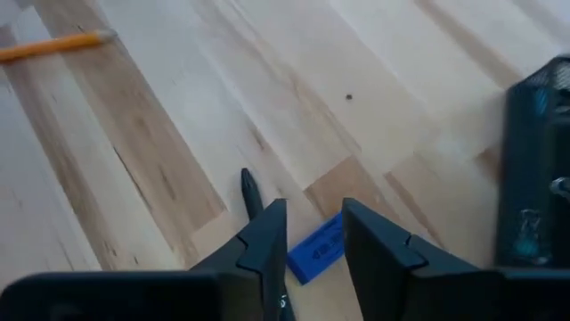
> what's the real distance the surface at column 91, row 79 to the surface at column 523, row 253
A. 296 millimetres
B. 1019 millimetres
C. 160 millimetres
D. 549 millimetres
A. 296 millimetres
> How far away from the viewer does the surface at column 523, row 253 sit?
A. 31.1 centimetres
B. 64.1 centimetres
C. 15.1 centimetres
C. 15.1 centimetres
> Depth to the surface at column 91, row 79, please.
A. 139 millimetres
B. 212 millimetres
B. 212 millimetres
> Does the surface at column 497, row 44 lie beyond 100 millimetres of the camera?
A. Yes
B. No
A. Yes
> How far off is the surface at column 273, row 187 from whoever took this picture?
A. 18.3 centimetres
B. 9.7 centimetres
A. 18.3 centimetres
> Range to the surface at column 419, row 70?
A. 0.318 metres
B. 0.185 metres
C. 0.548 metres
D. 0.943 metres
B. 0.185 metres
